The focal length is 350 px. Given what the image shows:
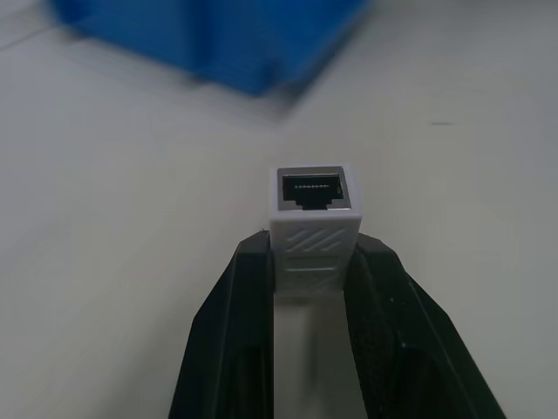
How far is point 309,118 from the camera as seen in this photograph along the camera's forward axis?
0.540 feet

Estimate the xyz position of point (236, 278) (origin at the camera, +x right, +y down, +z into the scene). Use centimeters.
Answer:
(-0.9, 1.4, 7.2)

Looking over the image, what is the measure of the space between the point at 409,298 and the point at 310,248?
2.6 centimetres

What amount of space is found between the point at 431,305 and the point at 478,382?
15mm

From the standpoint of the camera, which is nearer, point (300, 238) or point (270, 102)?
point (300, 238)

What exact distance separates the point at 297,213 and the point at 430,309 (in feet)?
0.110

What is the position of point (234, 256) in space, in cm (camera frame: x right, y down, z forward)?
(-1.0, 1.0, 7.9)

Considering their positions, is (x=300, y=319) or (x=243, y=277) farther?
(x=300, y=319)

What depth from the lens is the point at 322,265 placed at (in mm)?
87

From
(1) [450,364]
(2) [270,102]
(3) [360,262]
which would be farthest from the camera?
(2) [270,102]

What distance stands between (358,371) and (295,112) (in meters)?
0.123

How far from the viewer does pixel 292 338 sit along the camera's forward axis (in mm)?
95

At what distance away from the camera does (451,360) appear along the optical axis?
0.058m

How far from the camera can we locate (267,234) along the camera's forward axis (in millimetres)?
90

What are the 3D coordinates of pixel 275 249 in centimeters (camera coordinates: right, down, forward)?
(-0.1, 0.9, 8.4)

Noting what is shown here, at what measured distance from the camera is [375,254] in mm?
79

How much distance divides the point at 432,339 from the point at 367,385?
0.068 ft

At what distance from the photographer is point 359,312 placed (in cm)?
7.7

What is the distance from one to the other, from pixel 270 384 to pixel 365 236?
0.142 feet

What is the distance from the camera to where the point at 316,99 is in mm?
174

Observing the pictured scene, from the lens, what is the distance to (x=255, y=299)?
0.067 meters

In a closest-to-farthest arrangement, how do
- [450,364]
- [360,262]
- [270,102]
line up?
[450,364], [360,262], [270,102]
